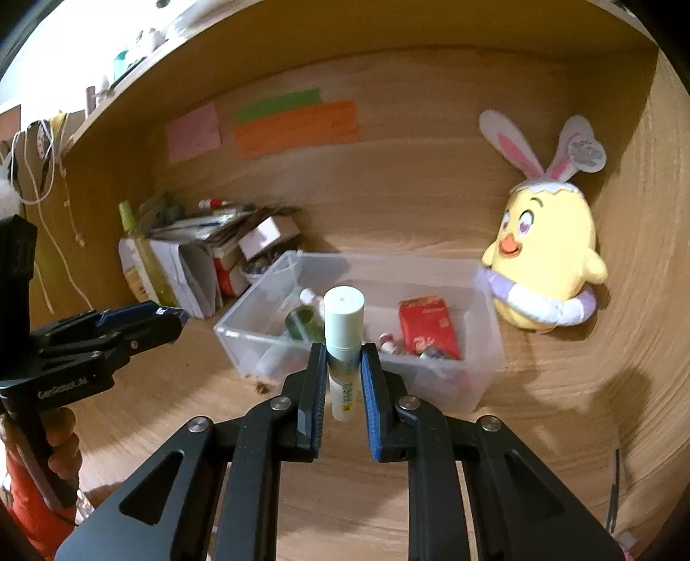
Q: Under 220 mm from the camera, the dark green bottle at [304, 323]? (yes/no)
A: no
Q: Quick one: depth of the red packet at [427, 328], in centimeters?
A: Its depth is about 28 cm.
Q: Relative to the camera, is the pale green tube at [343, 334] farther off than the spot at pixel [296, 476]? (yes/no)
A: no
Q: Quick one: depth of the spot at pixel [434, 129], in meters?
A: It's about 0.30 m away.
